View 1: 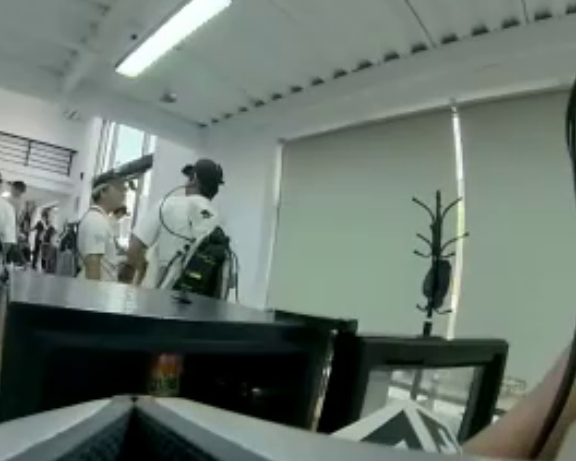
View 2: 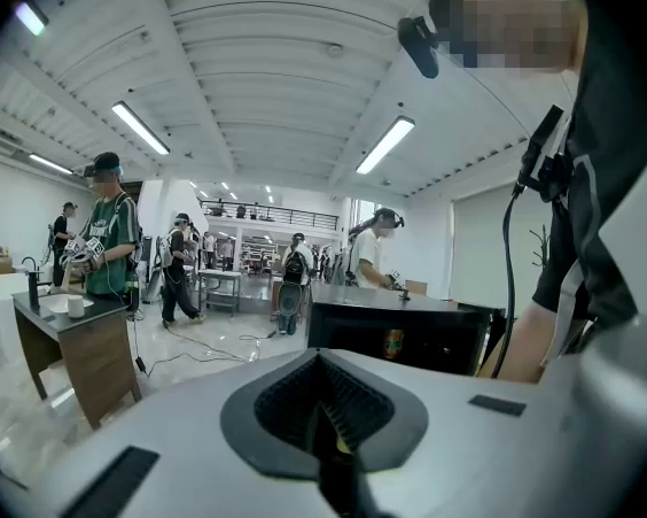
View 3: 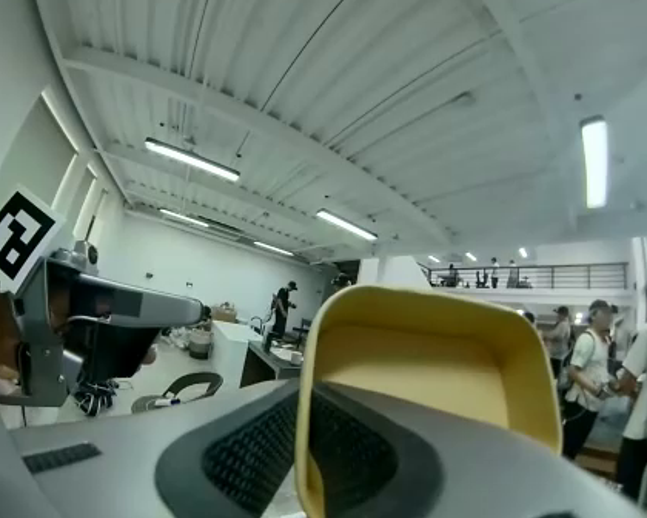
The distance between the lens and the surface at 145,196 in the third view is 411 centimetres.
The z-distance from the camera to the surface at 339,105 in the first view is 310 centimetres.
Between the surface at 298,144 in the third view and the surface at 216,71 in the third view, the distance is 98 centimetres.
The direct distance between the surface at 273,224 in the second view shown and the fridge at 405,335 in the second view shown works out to 426 centimetres.
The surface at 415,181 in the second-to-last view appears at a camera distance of 290 centimetres.
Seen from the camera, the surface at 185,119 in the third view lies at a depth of 215 centimetres.
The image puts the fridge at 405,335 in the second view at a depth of 43 centimetres.
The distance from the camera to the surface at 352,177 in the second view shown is 315 centimetres.
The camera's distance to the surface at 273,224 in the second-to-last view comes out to 427 centimetres.
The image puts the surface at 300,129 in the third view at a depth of 216 centimetres.
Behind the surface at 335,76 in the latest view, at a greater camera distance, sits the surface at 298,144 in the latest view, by 66 centimetres.
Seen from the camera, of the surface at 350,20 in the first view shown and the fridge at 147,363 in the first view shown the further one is the surface at 350,20 in the first view shown.
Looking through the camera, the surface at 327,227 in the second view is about 451 centimetres away.
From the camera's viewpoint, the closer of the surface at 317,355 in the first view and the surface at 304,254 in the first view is the surface at 317,355 in the first view.
